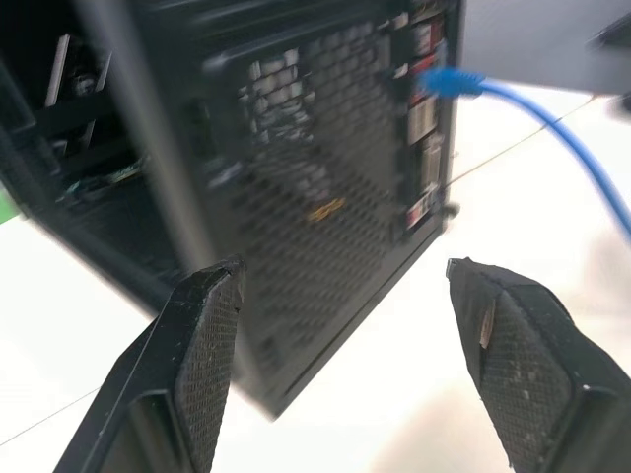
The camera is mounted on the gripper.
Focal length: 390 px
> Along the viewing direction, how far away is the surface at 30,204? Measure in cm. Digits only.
39.0
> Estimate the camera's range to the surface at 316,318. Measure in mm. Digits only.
193
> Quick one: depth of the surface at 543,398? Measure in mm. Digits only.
62
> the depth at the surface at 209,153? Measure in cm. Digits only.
12.0
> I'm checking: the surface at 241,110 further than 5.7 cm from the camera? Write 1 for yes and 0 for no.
1
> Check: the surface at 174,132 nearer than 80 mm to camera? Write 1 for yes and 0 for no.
0
